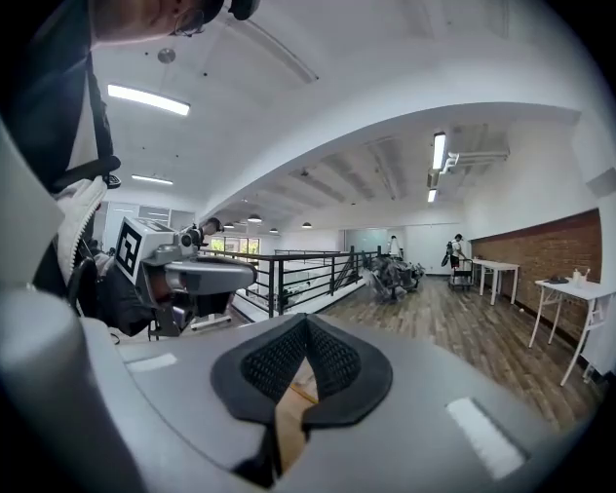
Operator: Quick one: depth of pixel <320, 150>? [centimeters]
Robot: 138.2 cm
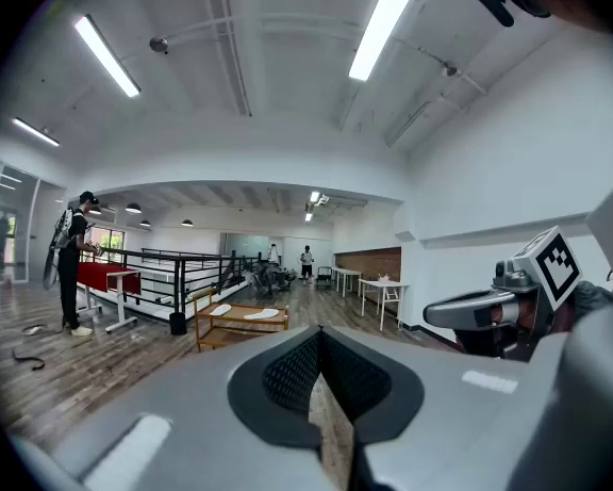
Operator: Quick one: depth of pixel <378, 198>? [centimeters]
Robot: 238.1 cm
